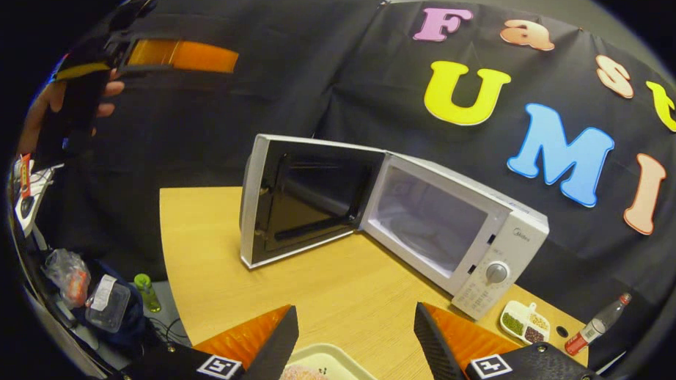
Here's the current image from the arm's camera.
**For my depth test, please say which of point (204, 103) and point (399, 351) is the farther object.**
It's point (204, 103).

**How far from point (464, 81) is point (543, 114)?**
About 0.345 m apart.

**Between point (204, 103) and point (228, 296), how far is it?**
My estimate is 1.113 m.

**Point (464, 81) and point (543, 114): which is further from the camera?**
Farther: point (464, 81)

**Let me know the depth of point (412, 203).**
0.544 m, roughly.

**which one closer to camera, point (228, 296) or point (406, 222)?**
Going with point (228, 296).

